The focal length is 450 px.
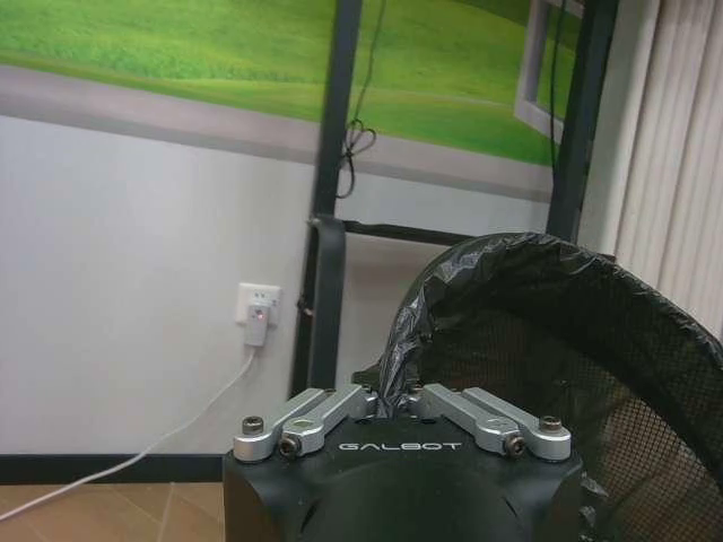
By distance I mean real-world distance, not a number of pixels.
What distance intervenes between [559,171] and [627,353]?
765mm

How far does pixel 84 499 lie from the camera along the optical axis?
840 millimetres

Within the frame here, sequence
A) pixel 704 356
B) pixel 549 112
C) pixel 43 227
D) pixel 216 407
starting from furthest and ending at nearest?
pixel 549 112
pixel 216 407
pixel 43 227
pixel 704 356

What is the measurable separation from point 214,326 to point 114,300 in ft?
0.634

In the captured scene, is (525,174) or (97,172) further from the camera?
(525,174)

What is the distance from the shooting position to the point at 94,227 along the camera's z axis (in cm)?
83.4

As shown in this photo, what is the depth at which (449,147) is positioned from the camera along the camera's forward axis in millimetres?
982

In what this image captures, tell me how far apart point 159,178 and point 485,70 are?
0.724 metres

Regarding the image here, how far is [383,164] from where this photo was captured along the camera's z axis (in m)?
0.952

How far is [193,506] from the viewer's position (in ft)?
2.848

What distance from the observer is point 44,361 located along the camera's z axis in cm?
84.7

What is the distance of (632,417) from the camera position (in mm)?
281

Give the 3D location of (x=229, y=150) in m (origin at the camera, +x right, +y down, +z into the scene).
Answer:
(-0.262, -0.252, 0.872)

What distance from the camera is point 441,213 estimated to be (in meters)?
1.001

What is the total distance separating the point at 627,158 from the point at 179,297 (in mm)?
978

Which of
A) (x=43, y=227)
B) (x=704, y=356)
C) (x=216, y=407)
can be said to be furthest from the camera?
(x=216, y=407)

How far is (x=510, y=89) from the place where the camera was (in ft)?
3.274

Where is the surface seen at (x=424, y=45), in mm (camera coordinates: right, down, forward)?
(130, -494, 936)

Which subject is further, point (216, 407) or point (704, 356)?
point (216, 407)

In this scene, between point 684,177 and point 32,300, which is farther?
point 684,177

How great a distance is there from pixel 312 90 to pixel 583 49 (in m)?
0.567

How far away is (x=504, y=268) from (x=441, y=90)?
81.2 cm

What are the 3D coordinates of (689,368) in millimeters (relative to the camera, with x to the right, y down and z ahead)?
(192, 53, 259)
